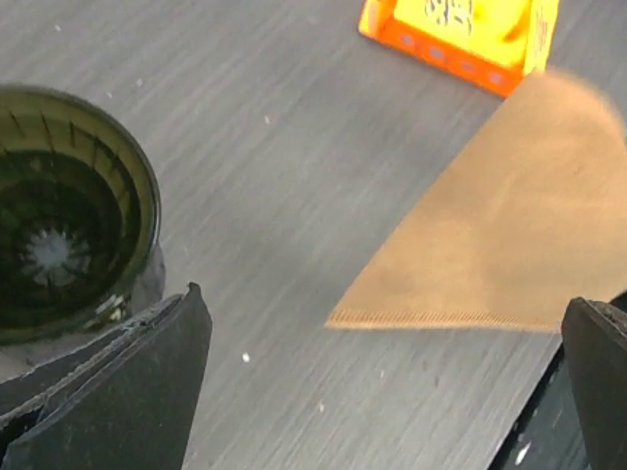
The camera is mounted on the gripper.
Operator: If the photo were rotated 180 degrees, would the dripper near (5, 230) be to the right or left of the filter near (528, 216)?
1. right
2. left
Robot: 1
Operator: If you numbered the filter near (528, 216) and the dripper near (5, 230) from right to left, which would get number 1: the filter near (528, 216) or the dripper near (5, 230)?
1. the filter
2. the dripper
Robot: 1
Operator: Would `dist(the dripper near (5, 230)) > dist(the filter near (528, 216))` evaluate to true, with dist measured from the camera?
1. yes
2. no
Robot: 1
